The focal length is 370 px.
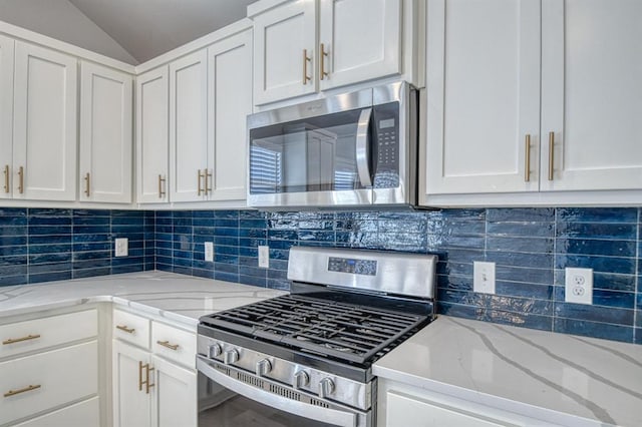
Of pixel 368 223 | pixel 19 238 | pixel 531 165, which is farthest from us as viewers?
pixel 19 238

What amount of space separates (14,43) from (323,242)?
181 centimetres

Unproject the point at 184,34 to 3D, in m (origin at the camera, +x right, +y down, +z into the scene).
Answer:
(-0.89, -1.16, 2.40)

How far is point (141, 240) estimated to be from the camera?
8.77 ft

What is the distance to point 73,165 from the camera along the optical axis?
205 centimetres

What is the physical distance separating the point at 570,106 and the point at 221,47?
5.10 ft

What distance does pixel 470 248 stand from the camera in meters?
1.45

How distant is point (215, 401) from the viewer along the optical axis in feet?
4.55

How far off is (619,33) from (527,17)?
237 millimetres

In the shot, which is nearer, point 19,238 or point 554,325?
point 554,325

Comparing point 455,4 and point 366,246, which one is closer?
point 455,4

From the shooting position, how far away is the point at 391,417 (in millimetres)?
1007

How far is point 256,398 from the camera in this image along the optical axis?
1226 millimetres

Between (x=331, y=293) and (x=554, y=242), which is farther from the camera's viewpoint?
(x=331, y=293)

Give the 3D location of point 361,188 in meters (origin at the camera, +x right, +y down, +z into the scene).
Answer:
(0.15, -0.09, 1.33)

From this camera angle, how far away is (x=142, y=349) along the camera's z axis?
1.73m

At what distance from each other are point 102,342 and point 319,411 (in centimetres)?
137

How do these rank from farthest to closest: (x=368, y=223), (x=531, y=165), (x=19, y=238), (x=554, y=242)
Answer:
(x=19, y=238) > (x=368, y=223) > (x=554, y=242) > (x=531, y=165)

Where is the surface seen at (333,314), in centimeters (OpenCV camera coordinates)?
(5, 41, 149)

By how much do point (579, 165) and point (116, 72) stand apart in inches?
94.4

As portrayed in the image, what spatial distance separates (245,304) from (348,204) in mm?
718

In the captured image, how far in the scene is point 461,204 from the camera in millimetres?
1229

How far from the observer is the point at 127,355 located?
1.80m
